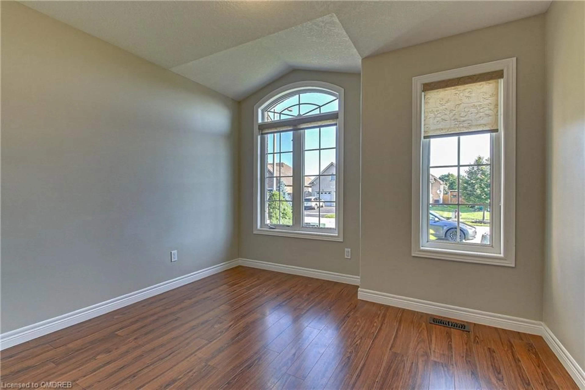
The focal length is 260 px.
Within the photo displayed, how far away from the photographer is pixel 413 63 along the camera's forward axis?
101 inches

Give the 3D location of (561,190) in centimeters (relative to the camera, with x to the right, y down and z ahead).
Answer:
(187, -3, 183)

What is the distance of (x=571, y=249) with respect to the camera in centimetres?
171

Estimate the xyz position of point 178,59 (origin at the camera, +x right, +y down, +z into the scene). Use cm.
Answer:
(-126, -149, 291)

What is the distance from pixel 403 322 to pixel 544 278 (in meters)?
1.14

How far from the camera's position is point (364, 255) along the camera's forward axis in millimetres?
2822

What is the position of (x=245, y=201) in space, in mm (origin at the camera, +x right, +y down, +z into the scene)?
(-738, 104, 4141)

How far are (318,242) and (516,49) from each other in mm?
2744

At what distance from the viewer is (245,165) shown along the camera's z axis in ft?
13.6

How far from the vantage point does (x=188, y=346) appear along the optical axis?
1.96m

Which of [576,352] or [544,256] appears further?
[544,256]

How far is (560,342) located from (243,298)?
259 cm

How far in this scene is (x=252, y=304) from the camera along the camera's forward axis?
2.70 m

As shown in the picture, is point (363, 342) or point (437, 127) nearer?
point (363, 342)

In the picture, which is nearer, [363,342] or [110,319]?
[363,342]

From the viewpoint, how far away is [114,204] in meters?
2.59

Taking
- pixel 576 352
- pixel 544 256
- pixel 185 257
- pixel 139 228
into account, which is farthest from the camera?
pixel 185 257

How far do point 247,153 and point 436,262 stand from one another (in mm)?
2917

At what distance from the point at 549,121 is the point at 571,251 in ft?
3.23

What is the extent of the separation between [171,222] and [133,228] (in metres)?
0.46

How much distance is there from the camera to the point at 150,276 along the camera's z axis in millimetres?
2928

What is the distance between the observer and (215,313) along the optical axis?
8.21 ft

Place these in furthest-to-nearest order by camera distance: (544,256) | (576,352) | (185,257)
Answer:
(185,257) > (544,256) > (576,352)
